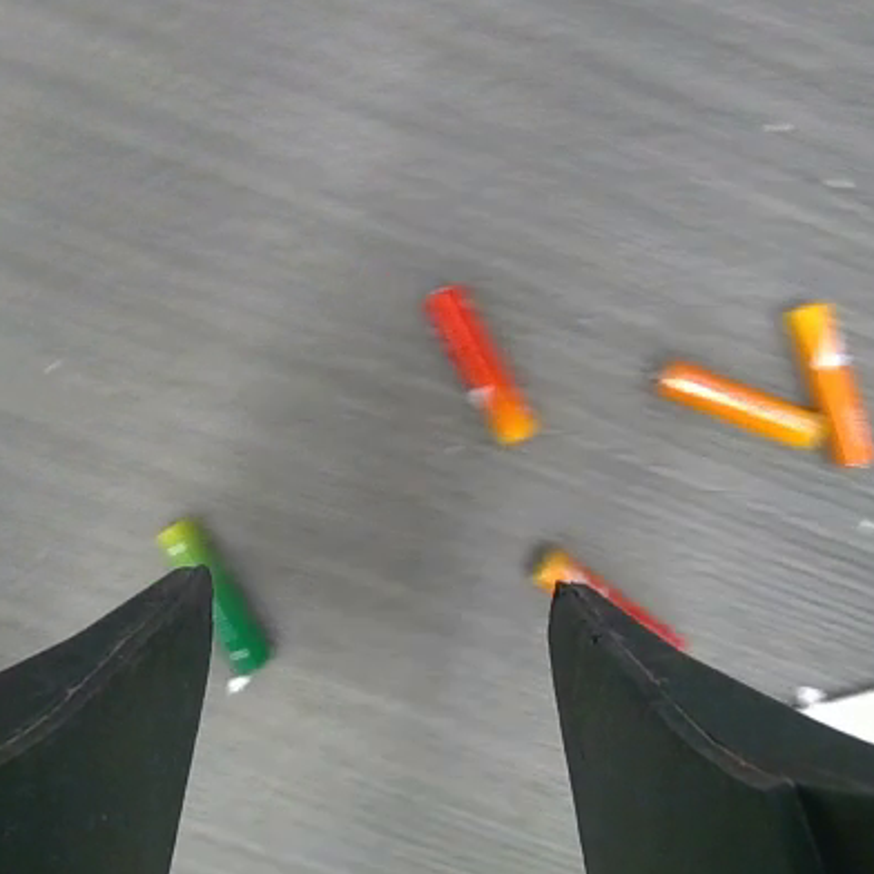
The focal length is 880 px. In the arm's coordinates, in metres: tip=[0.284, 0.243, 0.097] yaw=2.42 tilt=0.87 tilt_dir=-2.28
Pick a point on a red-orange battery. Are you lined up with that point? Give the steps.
Red-orange battery: pixel (471, 351)
Where the gripper would land if lowered vertically: (387, 558)
Gap right in the image ~ 0.020 m
Gap up in the image ~ 0.053 m
Image right, in the arm's axes = (cos(yaw), sin(yaw)) = (cos(2.42), sin(2.42)) = (-0.751, 0.661)
Image up, in the arm's axes = (-sin(yaw), cos(yaw)) = (-0.661, -0.751)
Move = gap right * image right + gap up * image up = 0.020 * (-0.751, 0.661) + 0.053 * (-0.661, -0.751) = (-0.050, -0.027) m
Target = tip + move = (0.284, 0.243) + (-0.050, -0.027) = (0.234, 0.216) m
Length of the move = sqrt((-0.050)**2 + (-0.027)**2) = 0.057 m
Lined up (within 0.02 m)? 0.057 >= 0.02, so no
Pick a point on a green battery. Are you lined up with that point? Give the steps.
Green battery: pixel (183, 540)
Where the gripper would land if lowered vertically: (387, 558)
Gap right in the image ~ -0.051 m
Gap up in the image ~ 0.004 m
Image right, in the arm's axes = (cos(yaw), sin(yaw)) = (cos(2.42), sin(2.42)) = (-0.751, 0.661)
Image up, in the arm's axes = (-sin(yaw), cos(yaw)) = (-0.661, -0.751)
Move = gap right * image right + gap up * image up = -0.051 * (-0.751, 0.661) + 0.004 * (-0.661, -0.751) = (0.036, -0.037) m
Target = tip + move = (0.284, 0.243) + (0.036, -0.037) = (0.320, 0.206) m
Length of the move = sqrt(0.036**2 + (-0.037)**2) = 0.052 m
Lined up (within 0.02 m)? 0.052 >= 0.02, so no
